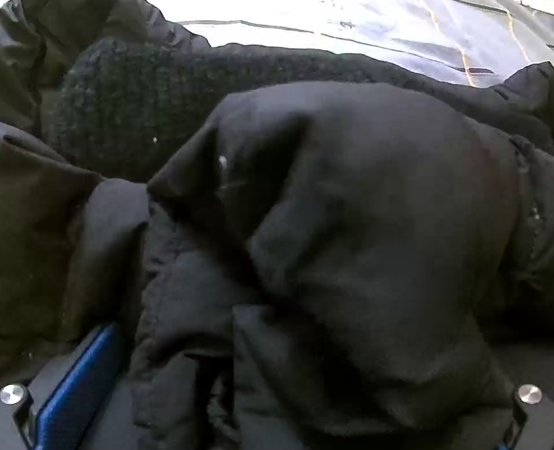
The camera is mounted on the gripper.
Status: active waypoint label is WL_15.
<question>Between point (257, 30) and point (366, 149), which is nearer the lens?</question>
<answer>point (366, 149)</answer>
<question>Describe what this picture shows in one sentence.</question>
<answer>A close-up of a crumpled, dark padded garment with a ribbed knit part, lying on a pale surface, with parts of a gripper at the lower corners.</answer>
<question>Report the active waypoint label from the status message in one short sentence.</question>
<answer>The active waypoint label is WL_15.</answer>
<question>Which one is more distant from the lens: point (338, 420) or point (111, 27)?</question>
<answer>point (111, 27)</answer>
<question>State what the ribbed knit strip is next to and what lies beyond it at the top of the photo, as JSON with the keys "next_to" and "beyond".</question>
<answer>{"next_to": "puffy black fabric", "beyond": "pale grey surface with thin orange-yellow lines"}</answer>
